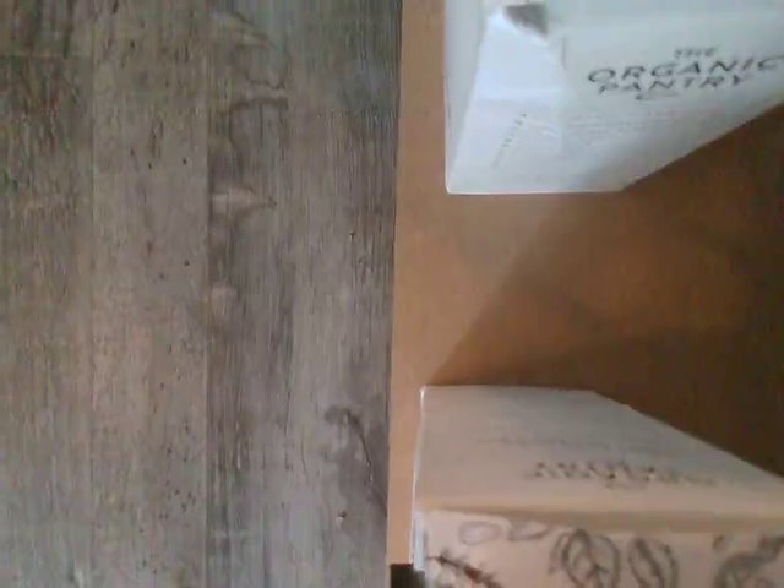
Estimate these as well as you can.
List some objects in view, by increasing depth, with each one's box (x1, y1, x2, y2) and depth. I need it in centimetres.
- white cardboard box: [446, 0, 784, 194], 13.2 cm
- brown cardboard sheet: [388, 0, 784, 564], 28.1 cm

